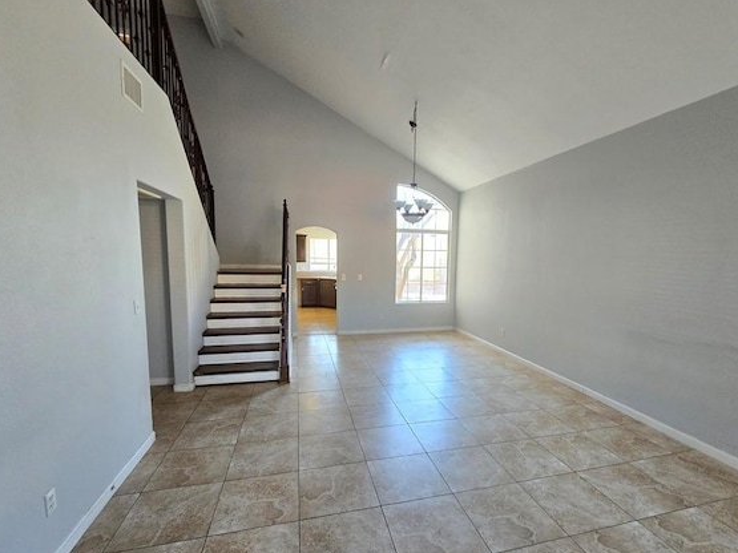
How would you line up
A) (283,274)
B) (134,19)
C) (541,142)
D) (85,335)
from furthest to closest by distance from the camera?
(283,274) → (541,142) → (134,19) → (85,335)

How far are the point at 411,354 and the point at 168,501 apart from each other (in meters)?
3.86

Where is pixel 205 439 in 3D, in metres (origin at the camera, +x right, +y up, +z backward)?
(-1.39, -1.40, -3.00)

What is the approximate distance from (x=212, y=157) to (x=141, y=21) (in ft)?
10.3

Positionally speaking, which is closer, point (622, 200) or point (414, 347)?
point (622, 200)

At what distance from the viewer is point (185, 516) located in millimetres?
2100

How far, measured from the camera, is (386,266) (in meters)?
7.02

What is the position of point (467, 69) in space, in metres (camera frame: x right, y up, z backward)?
(1.02, 2.12, -3.64)

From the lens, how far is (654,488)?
2.23 meters

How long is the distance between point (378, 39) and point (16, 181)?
363cm

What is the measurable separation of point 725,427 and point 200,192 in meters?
6.43

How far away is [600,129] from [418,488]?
3.80 meters

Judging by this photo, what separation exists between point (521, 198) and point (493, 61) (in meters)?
2.18

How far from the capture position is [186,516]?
2.10m

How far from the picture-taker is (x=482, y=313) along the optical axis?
20.3 ft

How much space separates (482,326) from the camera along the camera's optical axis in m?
6.20

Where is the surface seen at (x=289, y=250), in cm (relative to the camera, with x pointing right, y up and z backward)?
(-145, 46, -655)

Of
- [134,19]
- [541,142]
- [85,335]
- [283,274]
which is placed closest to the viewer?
[85,335]

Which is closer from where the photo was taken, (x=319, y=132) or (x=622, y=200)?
(x=622, y=200)

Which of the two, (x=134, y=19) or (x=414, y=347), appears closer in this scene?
(x=134, y=19)

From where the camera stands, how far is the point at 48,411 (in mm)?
1761

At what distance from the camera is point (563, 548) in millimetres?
1770

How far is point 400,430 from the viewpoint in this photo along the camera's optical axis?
311 centimetres
